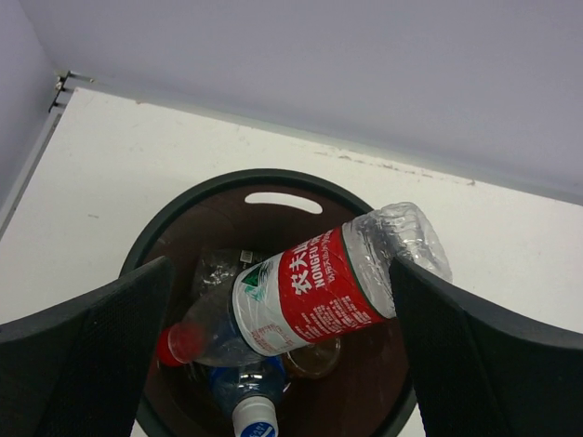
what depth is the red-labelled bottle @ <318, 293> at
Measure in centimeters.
20.0 cm.

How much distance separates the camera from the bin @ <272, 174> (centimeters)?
25.9 cm.

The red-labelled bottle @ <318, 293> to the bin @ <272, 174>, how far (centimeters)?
9.8 cm.

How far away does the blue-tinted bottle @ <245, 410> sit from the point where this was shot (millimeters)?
250 mm.

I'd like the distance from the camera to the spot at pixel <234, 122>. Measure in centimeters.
57.5 cm.

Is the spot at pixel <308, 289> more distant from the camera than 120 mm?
Yes.

